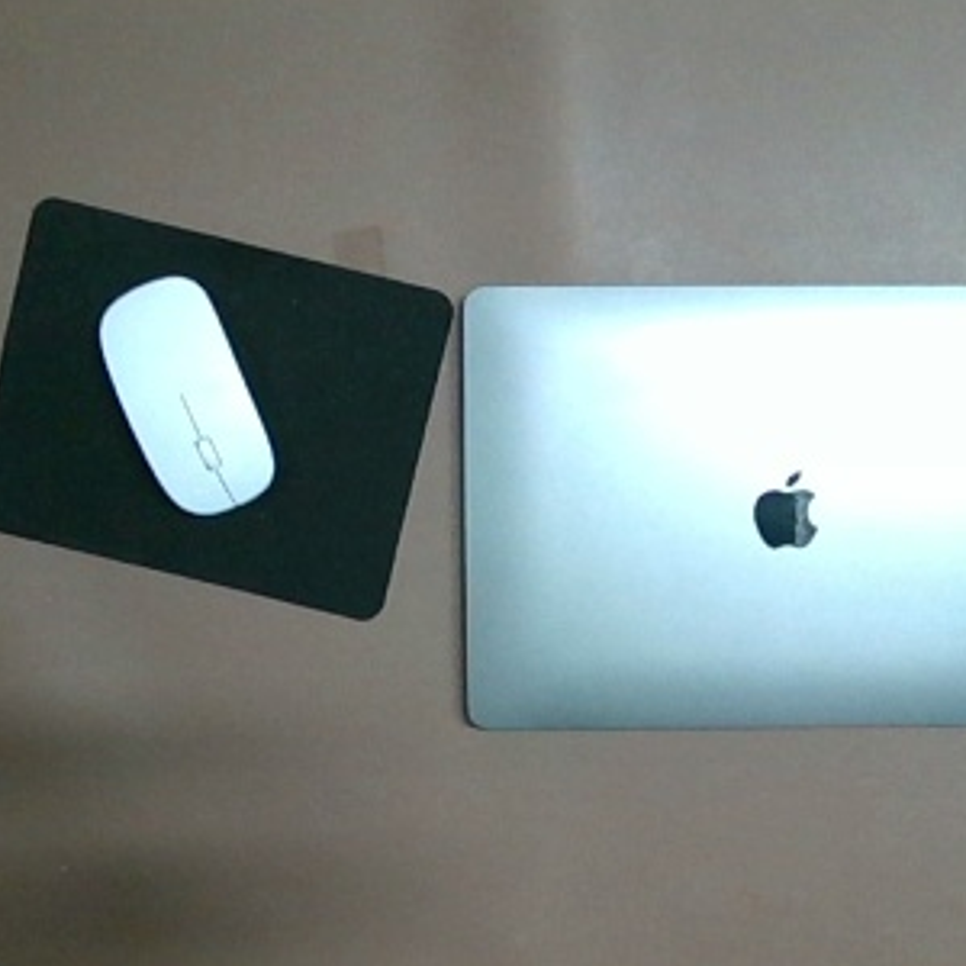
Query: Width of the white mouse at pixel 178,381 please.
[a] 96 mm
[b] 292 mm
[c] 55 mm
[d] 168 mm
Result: [c]
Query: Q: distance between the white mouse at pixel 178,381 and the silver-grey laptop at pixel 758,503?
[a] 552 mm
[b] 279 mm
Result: [b]
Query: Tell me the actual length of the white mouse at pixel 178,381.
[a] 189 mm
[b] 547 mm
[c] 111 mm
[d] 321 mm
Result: [c]
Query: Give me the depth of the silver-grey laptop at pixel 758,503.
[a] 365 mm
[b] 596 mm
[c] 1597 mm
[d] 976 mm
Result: [b]
